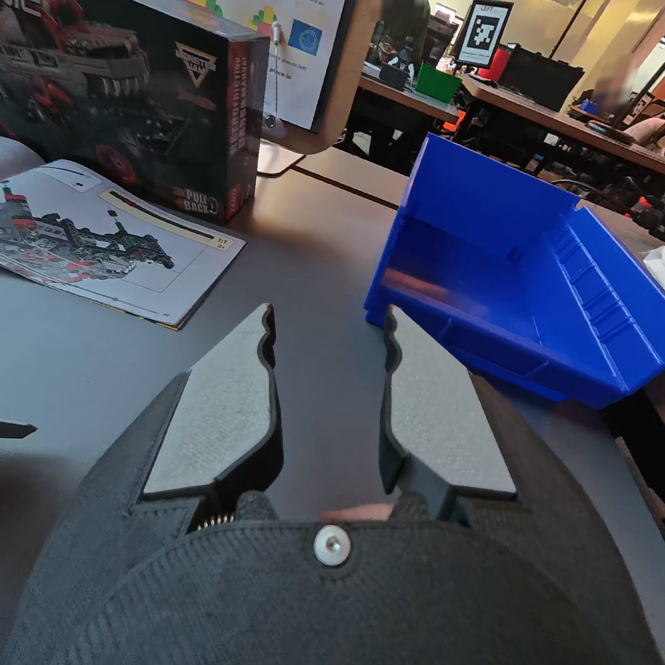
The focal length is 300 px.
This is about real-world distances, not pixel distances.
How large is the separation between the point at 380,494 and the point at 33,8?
0.392m

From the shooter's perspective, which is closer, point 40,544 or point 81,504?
point 81,504

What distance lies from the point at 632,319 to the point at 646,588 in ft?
0.594

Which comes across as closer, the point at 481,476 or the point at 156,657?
the point at 156,657

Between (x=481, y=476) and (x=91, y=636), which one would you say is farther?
(x=481, y=476)

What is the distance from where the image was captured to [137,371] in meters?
0.182

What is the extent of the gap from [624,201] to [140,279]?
2.114 metres

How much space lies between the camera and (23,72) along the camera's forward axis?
0.237 meters

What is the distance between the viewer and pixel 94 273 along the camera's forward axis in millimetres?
220

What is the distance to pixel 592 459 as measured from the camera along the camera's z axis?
23.7 centimetres

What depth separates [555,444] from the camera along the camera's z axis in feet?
0.778

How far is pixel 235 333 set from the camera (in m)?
0.110

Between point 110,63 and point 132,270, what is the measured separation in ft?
0.493

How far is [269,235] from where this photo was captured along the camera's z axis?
319 mm

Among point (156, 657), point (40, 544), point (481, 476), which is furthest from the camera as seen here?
point (40, 544)

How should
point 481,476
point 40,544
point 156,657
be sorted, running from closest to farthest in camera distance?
point 156,657
point 481,476
point 40,544

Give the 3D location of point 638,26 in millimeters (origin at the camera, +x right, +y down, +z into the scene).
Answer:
(4572, -4587, 4646)

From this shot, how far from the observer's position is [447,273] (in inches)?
14.64

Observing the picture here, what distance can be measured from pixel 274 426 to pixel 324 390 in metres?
0.137

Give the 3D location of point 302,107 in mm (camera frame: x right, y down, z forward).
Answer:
(-34, -249, 339)

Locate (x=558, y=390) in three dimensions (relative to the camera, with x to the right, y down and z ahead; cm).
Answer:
(17.5, 4.5, 23.7)

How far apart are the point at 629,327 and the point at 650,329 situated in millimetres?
16

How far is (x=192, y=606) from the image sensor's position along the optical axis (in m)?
0.043
